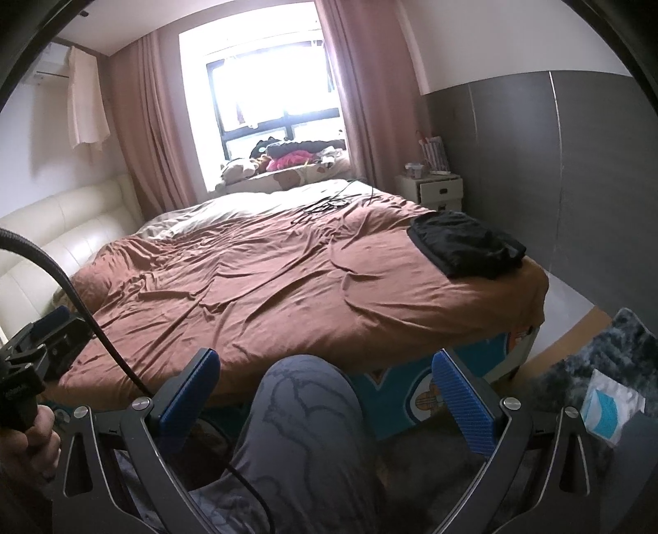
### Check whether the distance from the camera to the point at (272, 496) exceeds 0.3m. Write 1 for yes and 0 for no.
0

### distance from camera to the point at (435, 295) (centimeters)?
44.6cm

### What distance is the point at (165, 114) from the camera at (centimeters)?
136.8cm

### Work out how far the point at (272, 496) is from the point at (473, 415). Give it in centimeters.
18.8cm

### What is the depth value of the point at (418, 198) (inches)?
67.6in

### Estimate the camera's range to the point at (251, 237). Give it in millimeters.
997mm

